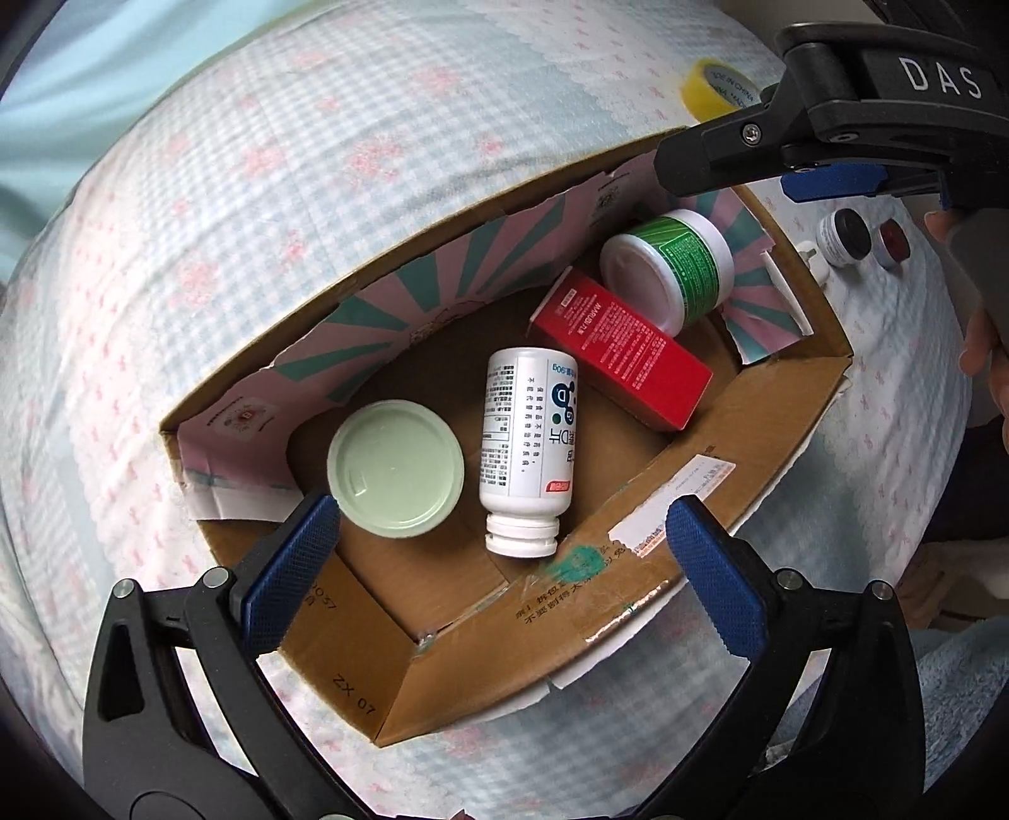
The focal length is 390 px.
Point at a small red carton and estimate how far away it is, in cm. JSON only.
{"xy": [625, 357], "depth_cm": 20.3}
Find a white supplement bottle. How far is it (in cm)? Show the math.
Location: (527, 453)
Endpoints: (521, 558), (534, 347)
Size in the image = √((534 - 521)² + (558 - 347)²) = 211 px
Real size ≈ 10.8 cm
Depth = focal length · real size / size in the image = 390 · 10.8 / 211 = 20.0 cm
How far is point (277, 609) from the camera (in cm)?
7.0
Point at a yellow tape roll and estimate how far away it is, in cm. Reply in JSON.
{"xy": [705, 86], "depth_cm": 25.3}
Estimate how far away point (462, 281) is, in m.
0.190
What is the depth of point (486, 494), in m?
0.191
